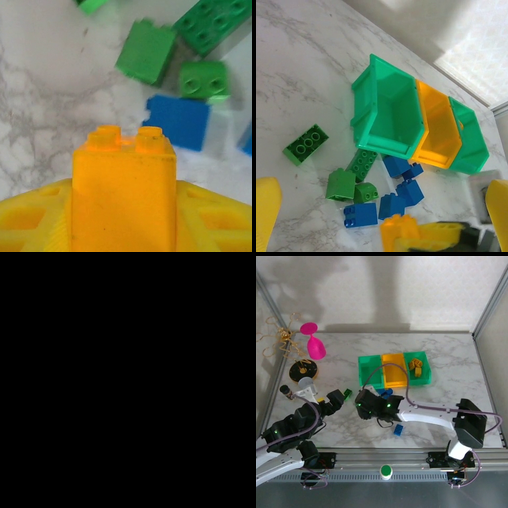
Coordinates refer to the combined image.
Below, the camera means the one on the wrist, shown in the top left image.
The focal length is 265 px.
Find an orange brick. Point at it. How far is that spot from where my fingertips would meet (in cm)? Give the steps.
Where the fingertips would meet: pixel (123, 195), depth ≈ 9.3 cm
Orange brick: pixel (123, 179), depth ≈ 7.9 cm
Forward = object depth - fingertip depth = 7.9 - 9.3 = -1.4 cm
Right of the fingertips ≈ 0.0 cm
Down from the fingertips ≈ -1.0 cm
Straight-line distance = sqrt(forward^2 + right^2 + down^2) = sqrt((-1.4)^2 + 0.0^2 + (-1.0)^2) = 1.7 cm
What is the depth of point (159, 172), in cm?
7.8
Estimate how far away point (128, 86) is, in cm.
21.9
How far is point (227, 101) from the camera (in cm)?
19.8
